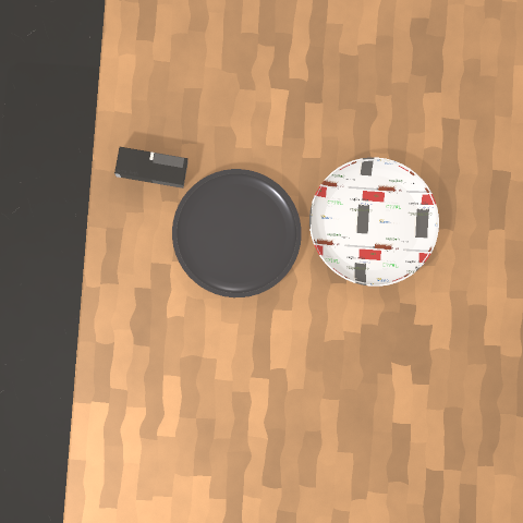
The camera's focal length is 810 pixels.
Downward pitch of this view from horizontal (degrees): 84
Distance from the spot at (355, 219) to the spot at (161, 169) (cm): 20.7
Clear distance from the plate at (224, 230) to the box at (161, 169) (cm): 0.6
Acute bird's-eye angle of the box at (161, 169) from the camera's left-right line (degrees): 10
